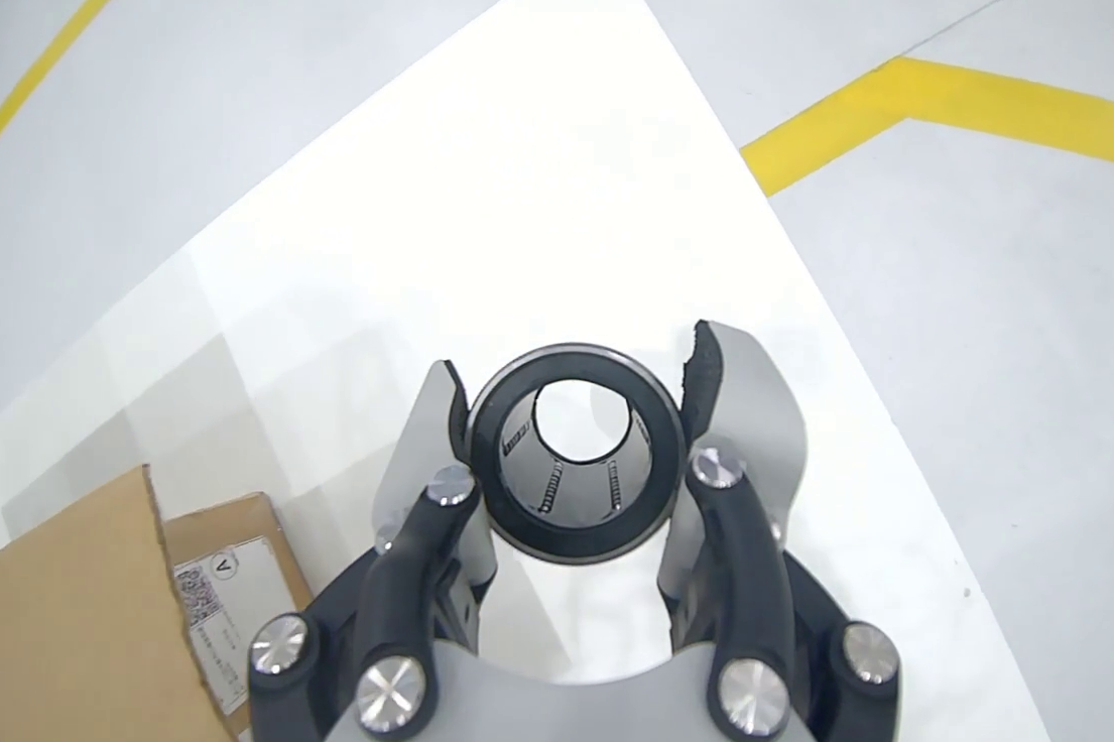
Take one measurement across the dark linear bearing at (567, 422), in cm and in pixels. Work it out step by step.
Real size: about 5.0 cm
Edge pixels: (540, 349), (618, 556)
Size in pixels = sqrt((618 - 540)^2 + (556 - 349)^2) = 221 px
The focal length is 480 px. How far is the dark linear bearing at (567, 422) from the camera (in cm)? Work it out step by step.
Depth = focal length * real size / size in pixels = 480 * 5.0 / 221 = 10.9 cm
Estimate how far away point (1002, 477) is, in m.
0.713
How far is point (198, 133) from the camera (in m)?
1.128
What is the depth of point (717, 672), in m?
0.058
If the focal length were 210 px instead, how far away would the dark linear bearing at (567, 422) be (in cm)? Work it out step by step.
Depth = focal length * real size / size in pixels = 210 * 5.0 / 221 = 4.8 cm
